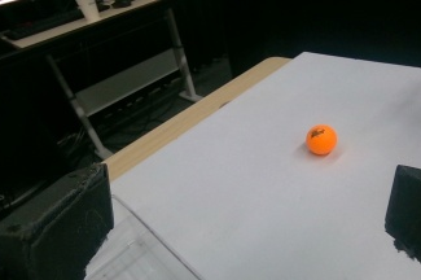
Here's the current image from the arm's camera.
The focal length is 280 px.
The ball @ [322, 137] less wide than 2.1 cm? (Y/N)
N
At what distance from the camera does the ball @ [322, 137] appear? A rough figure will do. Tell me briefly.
Looking through the camera, the ball @ [322, 137] is about 0.37 m away.
